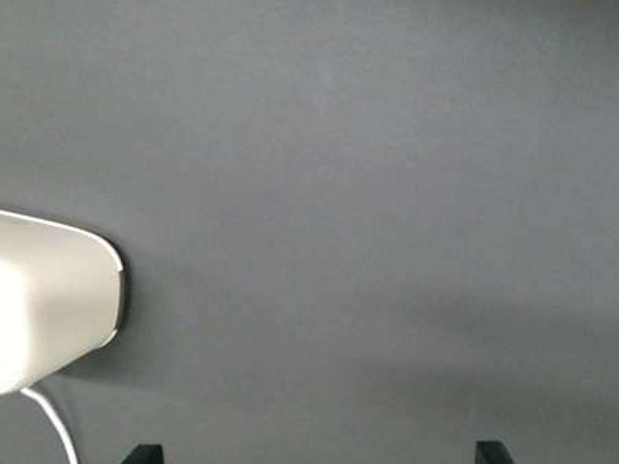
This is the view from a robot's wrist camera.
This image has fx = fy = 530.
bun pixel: bun not visible
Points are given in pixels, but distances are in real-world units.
Distance (the point at (92, 297), the point at (76, 330)): 3.6 centimeters
toaster (x, y): (10, 295)
